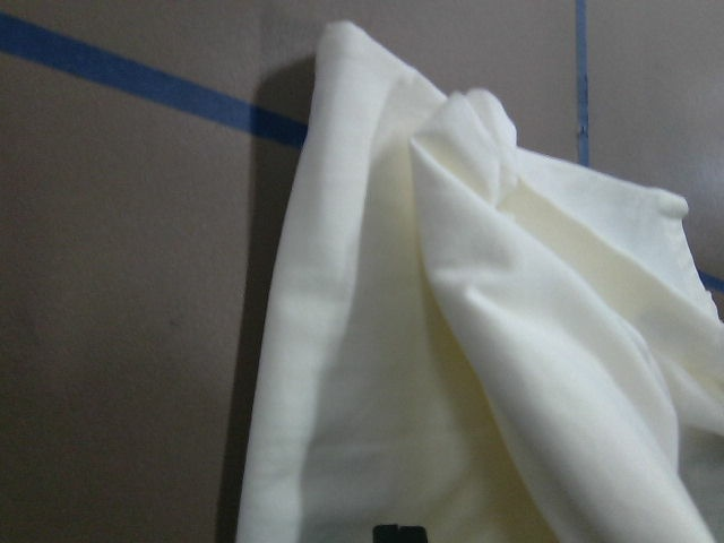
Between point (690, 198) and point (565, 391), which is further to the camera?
point (690, 198)

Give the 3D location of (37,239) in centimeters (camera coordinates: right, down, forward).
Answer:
(-7.7, -0.8, 12.4)

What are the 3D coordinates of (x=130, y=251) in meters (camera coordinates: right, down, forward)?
(-0.060, -0.006, 0.137)

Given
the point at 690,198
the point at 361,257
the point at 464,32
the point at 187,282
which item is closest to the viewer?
the point at 187,282

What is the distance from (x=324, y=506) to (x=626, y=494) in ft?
0.34

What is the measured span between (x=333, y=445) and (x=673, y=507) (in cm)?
12.4

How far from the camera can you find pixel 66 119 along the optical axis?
0.430 ft

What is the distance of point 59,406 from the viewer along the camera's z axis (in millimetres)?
123

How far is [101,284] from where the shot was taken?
132 mm

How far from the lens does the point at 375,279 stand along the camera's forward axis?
0.580 ft

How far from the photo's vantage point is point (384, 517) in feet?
0.56

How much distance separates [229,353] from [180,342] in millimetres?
14

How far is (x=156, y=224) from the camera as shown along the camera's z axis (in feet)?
0.46

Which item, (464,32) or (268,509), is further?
(464,32)

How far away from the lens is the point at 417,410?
0.597 feet

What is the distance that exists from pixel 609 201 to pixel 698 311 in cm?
7.7

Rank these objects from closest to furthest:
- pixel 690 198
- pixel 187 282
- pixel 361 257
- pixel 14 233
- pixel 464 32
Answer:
1. pixel 14 233
2. pixel 187 282
3. pixel 361 257
4. pixel 464 32
5. pixel 690 198

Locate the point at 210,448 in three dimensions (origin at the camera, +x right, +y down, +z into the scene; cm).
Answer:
(-4.1, 4.7, 14.4)

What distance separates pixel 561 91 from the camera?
0.27 meters

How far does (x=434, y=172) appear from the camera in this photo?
0.585 feet

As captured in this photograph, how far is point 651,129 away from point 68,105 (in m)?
0.32

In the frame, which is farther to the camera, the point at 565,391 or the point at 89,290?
the point at 565,391
